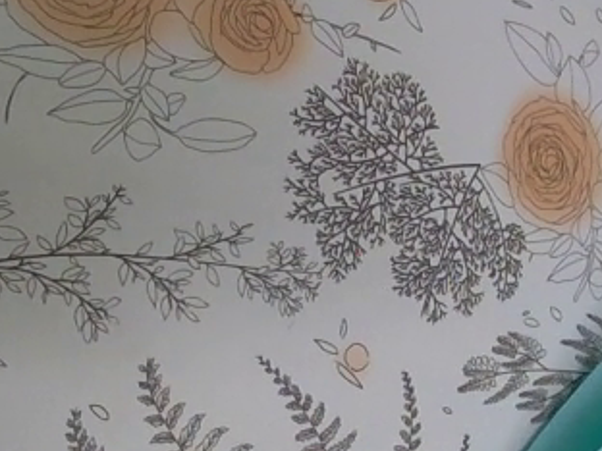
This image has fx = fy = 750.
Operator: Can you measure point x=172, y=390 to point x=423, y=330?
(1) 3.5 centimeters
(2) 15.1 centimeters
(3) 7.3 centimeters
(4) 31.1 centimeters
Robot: (3) 7.3 centimeters
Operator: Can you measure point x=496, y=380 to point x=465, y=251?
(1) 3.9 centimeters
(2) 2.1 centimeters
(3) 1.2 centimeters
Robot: (1) 3.9 centimeters
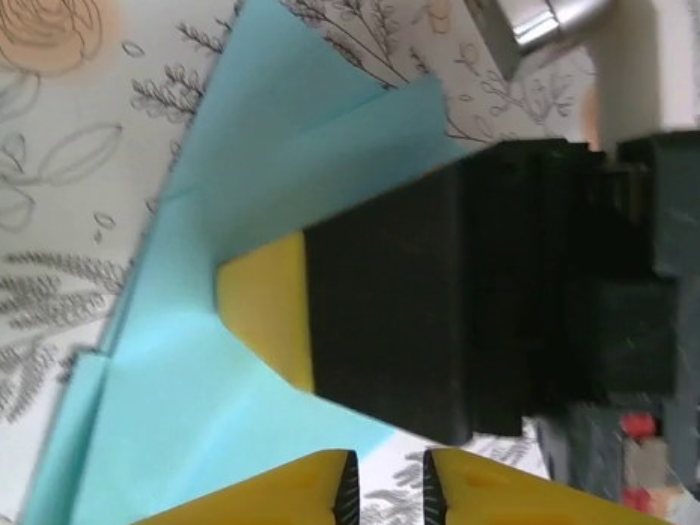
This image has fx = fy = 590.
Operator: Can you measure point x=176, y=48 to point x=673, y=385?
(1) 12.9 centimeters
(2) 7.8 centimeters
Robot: (1) 12.9 centimeters
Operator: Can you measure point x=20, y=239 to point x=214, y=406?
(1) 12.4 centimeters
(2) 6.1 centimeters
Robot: (2) 6.1 centimeters
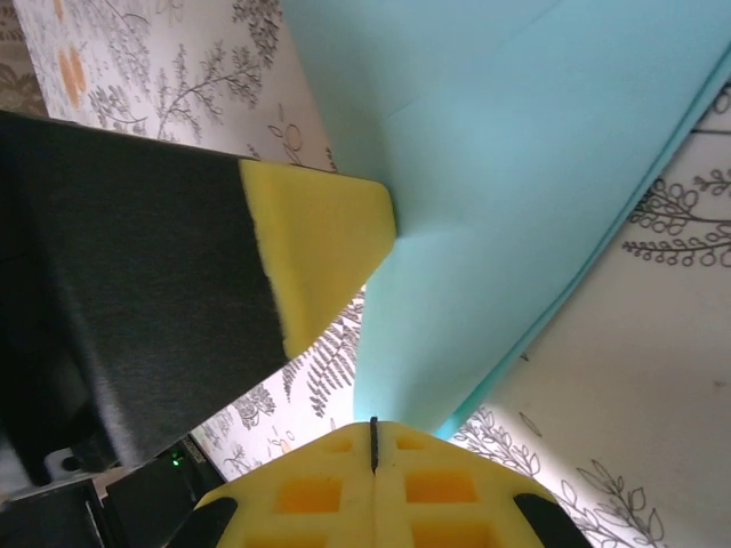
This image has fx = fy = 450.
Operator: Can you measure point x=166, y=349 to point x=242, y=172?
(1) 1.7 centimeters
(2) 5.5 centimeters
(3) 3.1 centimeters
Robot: (3) 3.1 centimeters
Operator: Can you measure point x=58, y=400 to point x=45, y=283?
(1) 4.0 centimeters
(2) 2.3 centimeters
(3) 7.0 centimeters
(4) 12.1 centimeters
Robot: (2) 2.3 centimeters
